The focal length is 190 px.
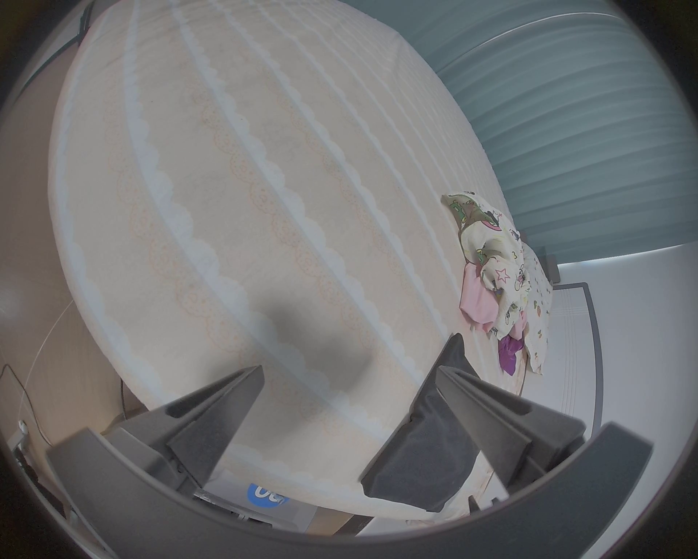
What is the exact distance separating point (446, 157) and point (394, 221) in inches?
11.70

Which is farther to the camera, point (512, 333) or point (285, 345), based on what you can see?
point (512, 333)

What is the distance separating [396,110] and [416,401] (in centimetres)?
44.5

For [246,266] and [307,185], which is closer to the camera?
[246,266]

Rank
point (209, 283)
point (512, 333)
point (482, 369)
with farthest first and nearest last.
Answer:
point (512, 333) > point (482, 369) > point (209, 283)

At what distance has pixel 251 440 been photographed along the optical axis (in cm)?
9.8

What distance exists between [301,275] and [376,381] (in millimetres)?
120

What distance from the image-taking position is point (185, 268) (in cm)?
9.1

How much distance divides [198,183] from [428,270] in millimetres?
250

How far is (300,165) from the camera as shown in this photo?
0.473 ft

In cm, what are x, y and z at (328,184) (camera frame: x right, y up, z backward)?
(-1.7, 8.5, -15.8)

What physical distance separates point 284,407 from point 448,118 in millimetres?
815

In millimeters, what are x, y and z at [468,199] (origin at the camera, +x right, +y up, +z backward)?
(201, 132, -265)

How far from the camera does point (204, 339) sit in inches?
3.68

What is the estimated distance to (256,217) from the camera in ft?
0.396

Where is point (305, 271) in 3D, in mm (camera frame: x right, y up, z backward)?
(-31, 6, -138)

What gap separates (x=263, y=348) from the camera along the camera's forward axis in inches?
4.46

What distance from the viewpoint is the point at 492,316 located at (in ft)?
0.891

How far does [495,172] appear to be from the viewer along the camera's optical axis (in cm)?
103.9

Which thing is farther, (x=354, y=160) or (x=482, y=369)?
(x=482, y=369)

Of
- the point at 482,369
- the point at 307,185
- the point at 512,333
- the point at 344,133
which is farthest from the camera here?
the point at 512,333

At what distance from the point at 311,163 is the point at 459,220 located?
0.924 feet

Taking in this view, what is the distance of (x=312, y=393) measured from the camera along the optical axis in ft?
0.419
